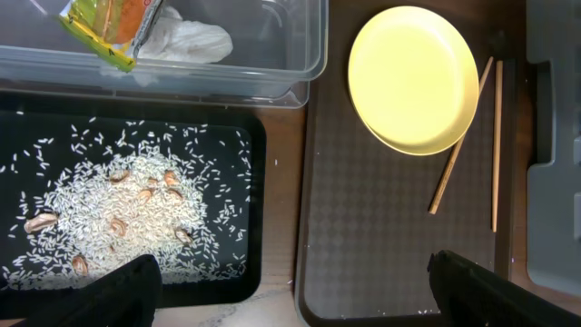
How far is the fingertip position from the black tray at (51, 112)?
about 12.3 inches
